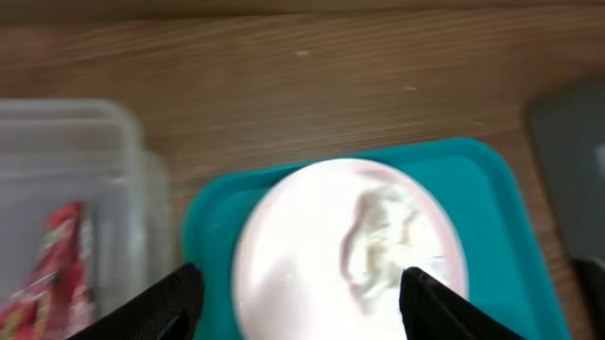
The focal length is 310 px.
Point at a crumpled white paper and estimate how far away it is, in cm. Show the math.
Pixel: (384, 235)
Opposite edges: (346, 266), (434, 228)
Size in the image = sqrt((434 - 346)^2 + (266 - 228)^2) = 96 px
Real size ≈ 8.4 cm
Depth = focal length * real size / size in the image = 310 * 8.4 / 96 = 27.1 cm
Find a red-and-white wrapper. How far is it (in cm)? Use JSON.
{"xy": [57, 274], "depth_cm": 20.3}
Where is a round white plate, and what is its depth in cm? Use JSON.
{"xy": [283, 274], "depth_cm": 25.2}
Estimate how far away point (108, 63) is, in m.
0.281
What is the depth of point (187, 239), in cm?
23.8
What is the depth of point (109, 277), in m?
0.234
